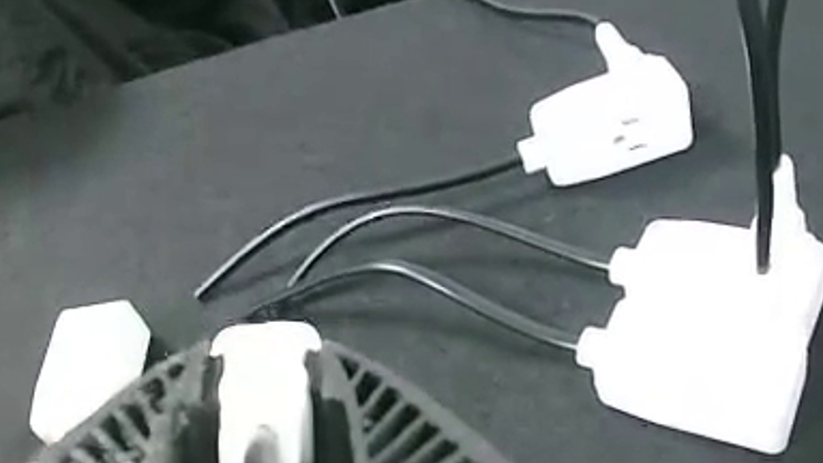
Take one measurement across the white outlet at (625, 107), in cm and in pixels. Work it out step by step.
Real size: about 5.2 cm
Edge pixels: (561, 188), (665, 57)
Size in the image = sqrt((665 - 561)^2 + (188 - 57)^2) = 167 px
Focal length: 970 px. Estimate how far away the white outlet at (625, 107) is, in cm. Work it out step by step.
Depth = focal length * real size / size in the image = 970 * 5.2 / 167 = 30.2 cm
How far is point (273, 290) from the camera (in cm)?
34.2
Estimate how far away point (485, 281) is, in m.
0.309
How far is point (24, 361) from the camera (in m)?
0.369
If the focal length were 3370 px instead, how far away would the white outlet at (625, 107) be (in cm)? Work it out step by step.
Depth = focal length * real size / size in the image = 3370 * 5.2 / 167 = 104.9 cm
